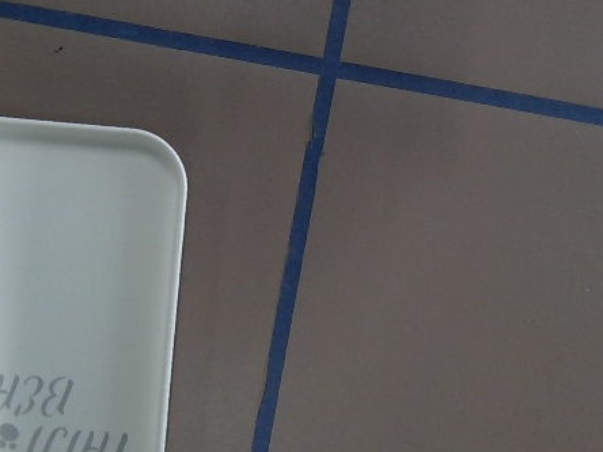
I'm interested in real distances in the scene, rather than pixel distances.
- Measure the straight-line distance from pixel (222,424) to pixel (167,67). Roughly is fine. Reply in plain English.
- Measured in 3D, the distance from pixel (222,424) to pixel (167,67) is 9 inches.
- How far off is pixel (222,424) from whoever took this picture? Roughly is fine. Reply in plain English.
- The camera's distance to pixel (222,424) comes out to 15 inches.
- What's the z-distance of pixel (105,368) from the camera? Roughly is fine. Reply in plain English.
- From the lens, pixel (105,368) is about 14 inches away.
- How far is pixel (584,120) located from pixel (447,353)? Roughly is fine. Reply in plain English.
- The direct distance between pixel (584,120) and pixel (447,353) works out to 6 inches.
